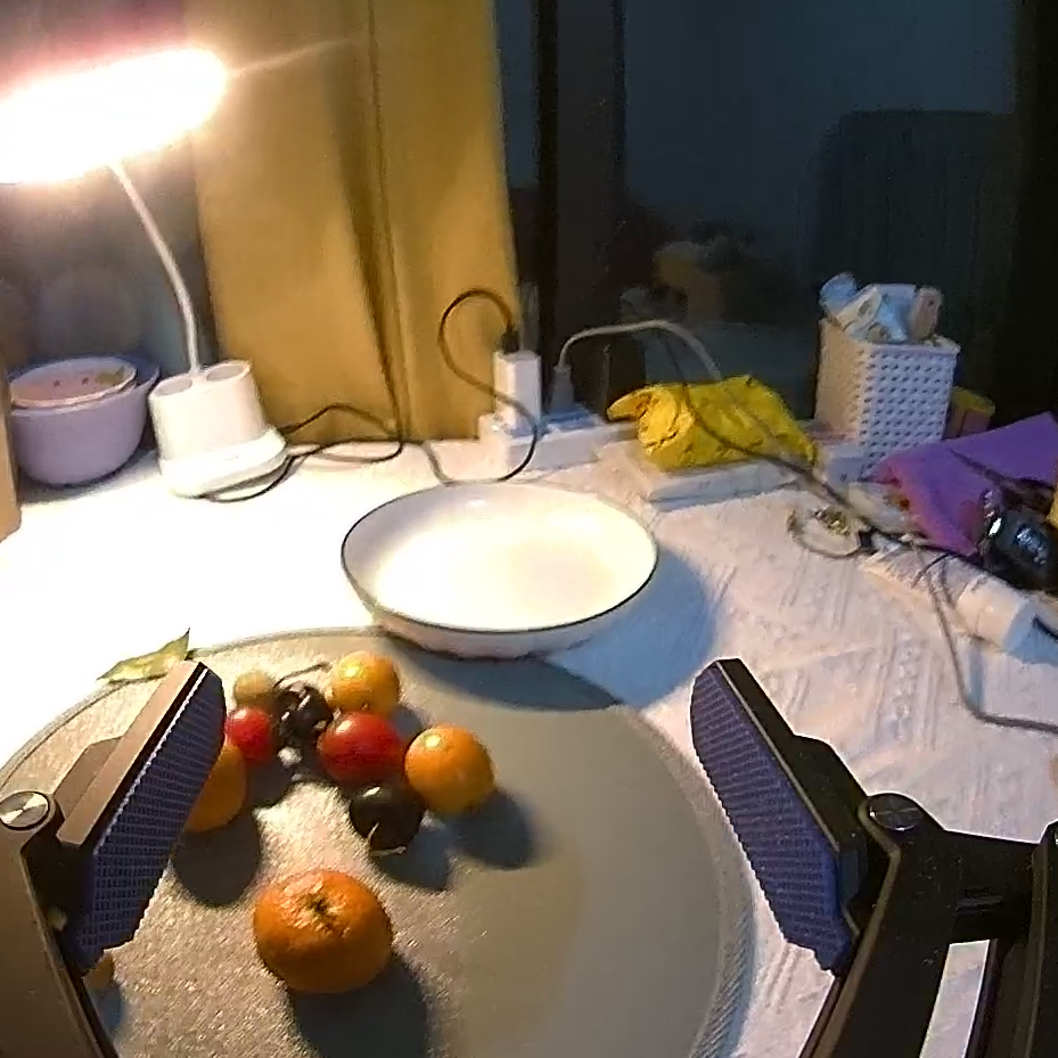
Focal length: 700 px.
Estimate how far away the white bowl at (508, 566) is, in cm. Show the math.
Real size ≈ 17.1 cm
Edges: (344, 569), (653, 569)
Apparent size = 653 - 344 = 309 px
Depth = focal length · real size / apparent size = 700 · 17.1 / 309 = 38.7 cm
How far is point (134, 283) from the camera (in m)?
0.584
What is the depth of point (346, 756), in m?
0.261
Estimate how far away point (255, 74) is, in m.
0.449
